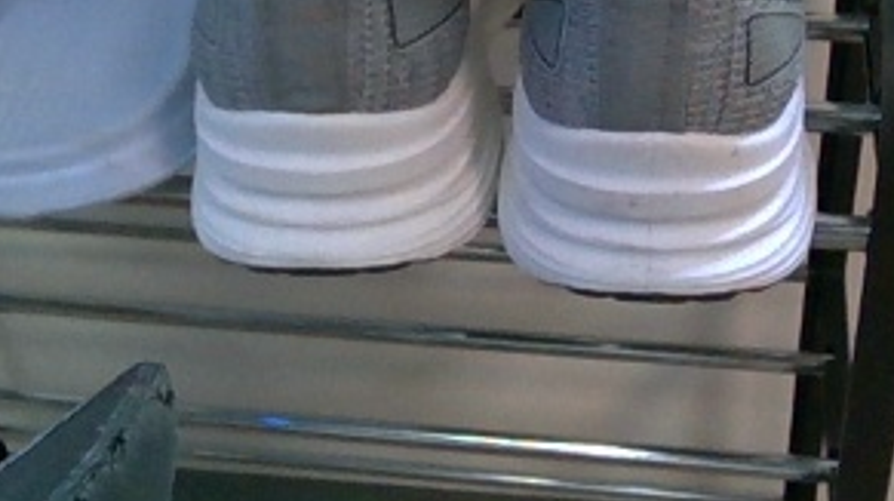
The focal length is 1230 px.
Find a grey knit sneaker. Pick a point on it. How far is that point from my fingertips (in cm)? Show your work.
Where the fingertips would meet: at (680, 406), depth ≈ 10.0 cm
Grey knit sneaker: at (655, 179), depth ≈ 29.6 cm
Ahead = object depth - fingertip depth = 29.6 - 10.0 = 19.6 cm
Right of the fingertips ≈ 0.9 cm
Down from the fingertips ≈ -1.1 cm
Distance = √(ahead² + right² + down²) = √(19.6² + 0.9² + (-1.1)²) = 19.7 cm
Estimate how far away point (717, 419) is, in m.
0.721
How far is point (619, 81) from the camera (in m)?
0.289
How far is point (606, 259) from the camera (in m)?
0.307
